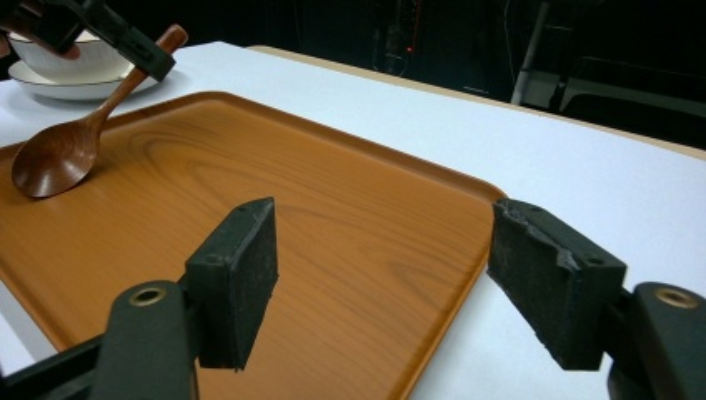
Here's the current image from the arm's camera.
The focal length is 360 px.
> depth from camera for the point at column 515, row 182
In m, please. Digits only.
0.315
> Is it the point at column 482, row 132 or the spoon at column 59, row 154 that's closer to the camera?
spoon at column 59, row 154
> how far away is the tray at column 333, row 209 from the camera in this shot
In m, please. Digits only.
0.270
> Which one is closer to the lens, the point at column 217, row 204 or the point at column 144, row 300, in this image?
point at column 144, row 300
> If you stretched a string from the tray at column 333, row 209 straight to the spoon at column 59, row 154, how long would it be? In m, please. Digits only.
0.223
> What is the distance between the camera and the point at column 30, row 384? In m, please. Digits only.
0.057
